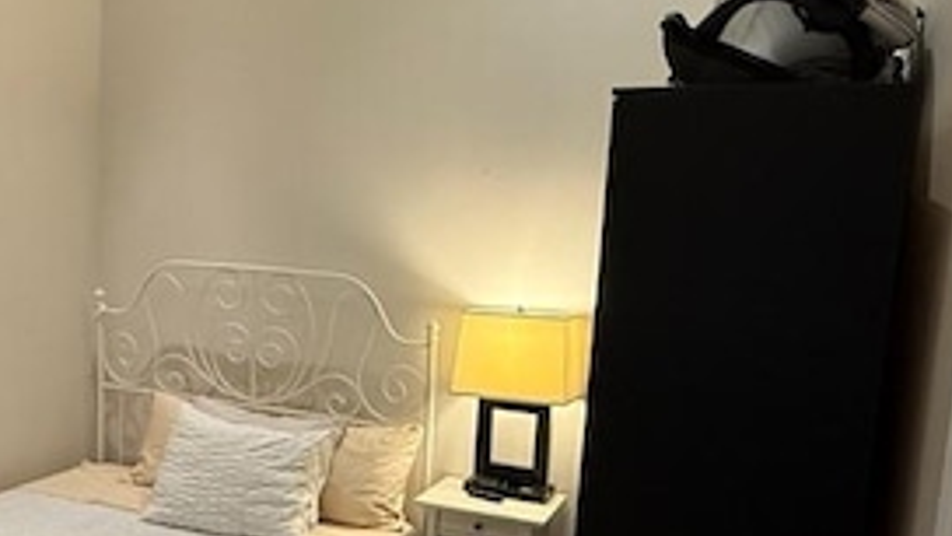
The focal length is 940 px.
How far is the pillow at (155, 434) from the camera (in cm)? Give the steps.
Edge pixels: (172, 394), (137, 486)
Physical span: about 35.9 cm
Span in pixels = sqrt((172 - 137)^2 + (486 - 394)^2) = 98 px
Depth = focal length * physical span / span in pixels = 940 * 35.9 / 98 = 344.3 cm
